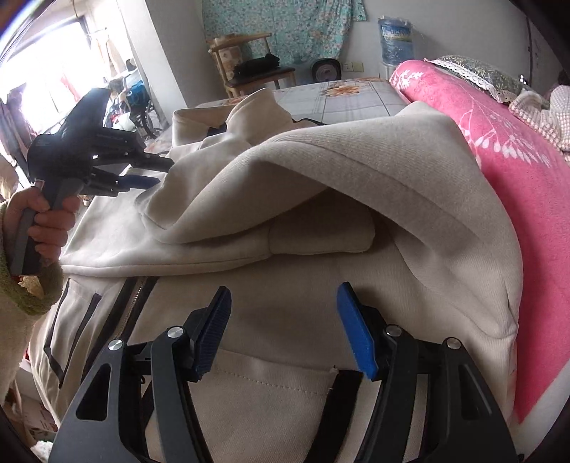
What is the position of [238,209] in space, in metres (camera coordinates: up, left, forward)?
(0.015, 0.024, 0.119)

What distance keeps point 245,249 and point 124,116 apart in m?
1.716

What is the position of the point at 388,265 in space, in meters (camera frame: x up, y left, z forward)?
(-0.017, -0.061, 0.115)

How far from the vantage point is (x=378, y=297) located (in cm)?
10.7

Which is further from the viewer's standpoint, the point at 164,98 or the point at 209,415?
the point at 164,98

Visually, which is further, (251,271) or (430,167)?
(251,271)

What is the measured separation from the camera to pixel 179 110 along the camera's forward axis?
25.6cm

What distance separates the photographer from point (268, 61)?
42.74 inches

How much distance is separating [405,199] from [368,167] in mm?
19

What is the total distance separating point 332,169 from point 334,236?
5.6 cm

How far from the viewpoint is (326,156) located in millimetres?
78

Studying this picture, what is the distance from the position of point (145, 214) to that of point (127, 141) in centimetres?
7.7

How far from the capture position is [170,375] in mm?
50

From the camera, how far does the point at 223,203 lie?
0.117m

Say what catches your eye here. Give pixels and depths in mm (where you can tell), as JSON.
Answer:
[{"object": "wooden chair", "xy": [265, 77], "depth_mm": 1033}, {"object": "rolled pink blanket", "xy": [517, 178]}, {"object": "water jug", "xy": [395, 39]}, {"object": "sleeve", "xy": [249, 185], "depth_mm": 105}]

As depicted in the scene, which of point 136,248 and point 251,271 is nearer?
point 251,271

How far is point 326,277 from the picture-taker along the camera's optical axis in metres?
0.124

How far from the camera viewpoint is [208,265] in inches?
5.54
